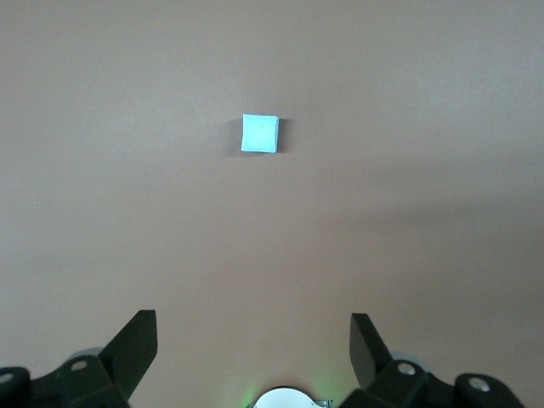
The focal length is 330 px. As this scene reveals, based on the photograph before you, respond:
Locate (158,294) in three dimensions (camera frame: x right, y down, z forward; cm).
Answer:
(-24.5, 18.3, 69.2)

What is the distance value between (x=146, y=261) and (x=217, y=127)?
310 mm

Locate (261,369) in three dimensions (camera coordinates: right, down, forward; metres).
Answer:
(-0.029, 0.352, 0.714)

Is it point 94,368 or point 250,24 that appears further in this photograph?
point 250,24

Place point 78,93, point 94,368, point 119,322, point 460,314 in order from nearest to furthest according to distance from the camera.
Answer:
point 94,368, point 78,93, point 460,314, point 119,322

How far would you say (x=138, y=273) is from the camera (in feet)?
2.246

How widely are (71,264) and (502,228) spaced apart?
34.25 inches

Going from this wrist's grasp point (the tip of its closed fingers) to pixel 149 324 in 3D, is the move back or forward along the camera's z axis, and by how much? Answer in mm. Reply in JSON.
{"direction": "back", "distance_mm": 22}

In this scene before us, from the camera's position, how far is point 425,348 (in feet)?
2.238

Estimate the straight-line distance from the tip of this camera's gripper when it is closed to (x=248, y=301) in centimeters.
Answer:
53.7

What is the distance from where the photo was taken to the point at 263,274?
2.198 ft

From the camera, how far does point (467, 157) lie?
0.603 meters

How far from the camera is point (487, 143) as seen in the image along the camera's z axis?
59.6cm

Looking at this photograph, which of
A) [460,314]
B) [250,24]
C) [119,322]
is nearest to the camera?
[250,24]

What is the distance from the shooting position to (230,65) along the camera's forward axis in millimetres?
595

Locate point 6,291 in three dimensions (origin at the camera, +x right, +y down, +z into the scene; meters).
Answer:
(-0.582, 0.183, 0.708)

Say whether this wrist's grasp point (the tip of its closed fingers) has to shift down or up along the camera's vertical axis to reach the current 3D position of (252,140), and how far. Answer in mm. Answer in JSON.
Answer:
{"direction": "up", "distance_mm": 176}

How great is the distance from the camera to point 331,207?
63.6cm

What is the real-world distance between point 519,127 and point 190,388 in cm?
84.9

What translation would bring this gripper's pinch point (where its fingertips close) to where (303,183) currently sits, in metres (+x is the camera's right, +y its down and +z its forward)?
(0.064, -0.109, 0.466)

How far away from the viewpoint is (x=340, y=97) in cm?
59.6

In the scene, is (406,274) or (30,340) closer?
(406,274)

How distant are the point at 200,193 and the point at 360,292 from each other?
37.8cm

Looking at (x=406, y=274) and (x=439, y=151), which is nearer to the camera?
(x=439, y=151)

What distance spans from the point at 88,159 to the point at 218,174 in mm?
258

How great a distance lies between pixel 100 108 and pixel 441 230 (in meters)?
0.694

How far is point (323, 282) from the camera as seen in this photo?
2.185ft
